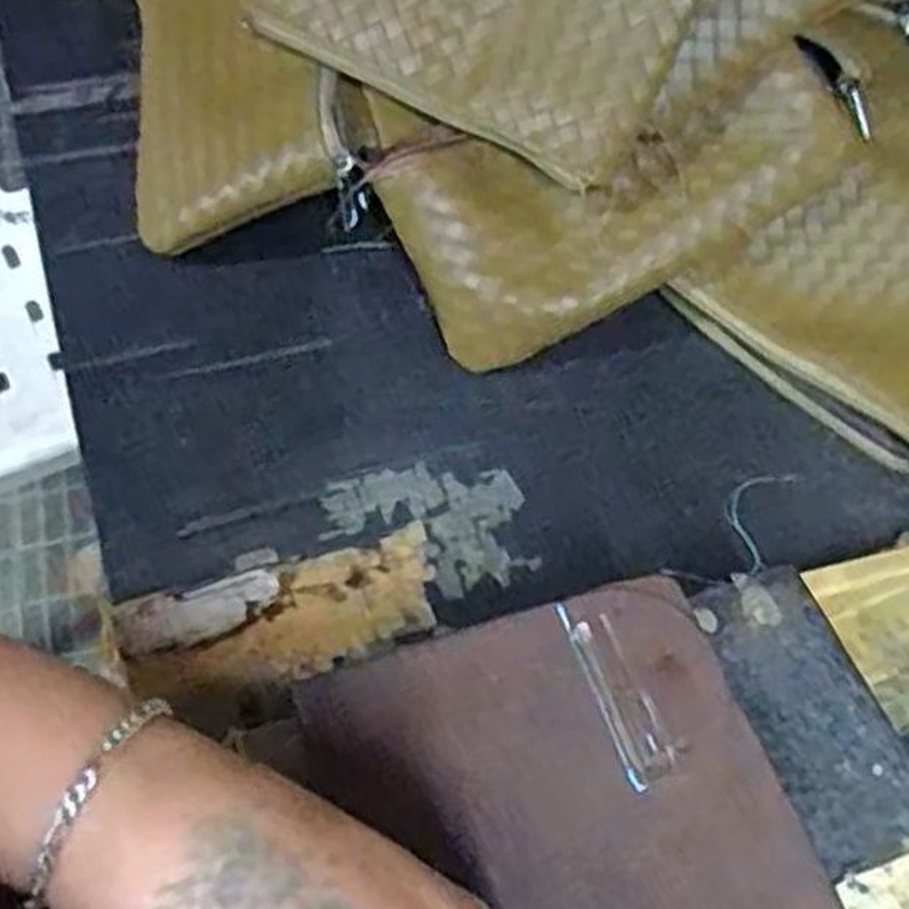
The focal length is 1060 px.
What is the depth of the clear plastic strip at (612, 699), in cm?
33.7
